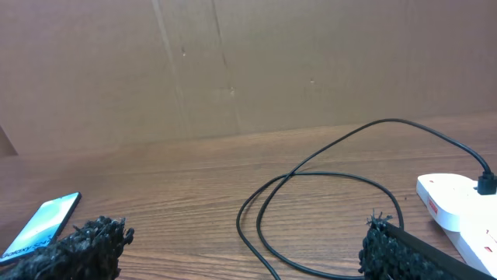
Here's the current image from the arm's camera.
Horizontally, the gripper falls on this side of the power strip in the photo: left
Decreasing the gripper's distance from the connector requires a lateral move to the right.
